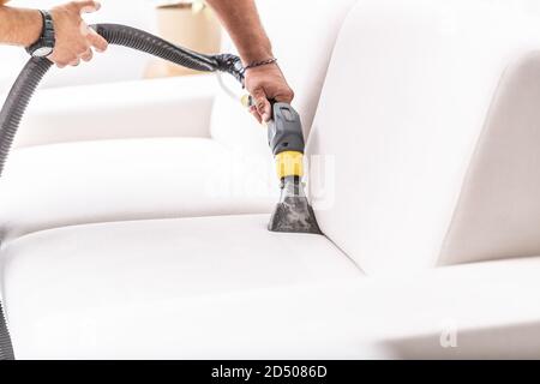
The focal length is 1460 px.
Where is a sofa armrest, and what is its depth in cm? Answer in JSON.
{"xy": [120, 112], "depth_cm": 362.9}
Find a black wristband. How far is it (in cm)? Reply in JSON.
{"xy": [261, 64], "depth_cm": 301.2}
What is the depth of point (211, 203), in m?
2.983
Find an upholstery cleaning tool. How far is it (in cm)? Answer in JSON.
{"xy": [288, 171], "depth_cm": 276.2}
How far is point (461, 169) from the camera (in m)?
2.217
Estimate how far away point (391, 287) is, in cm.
212.8
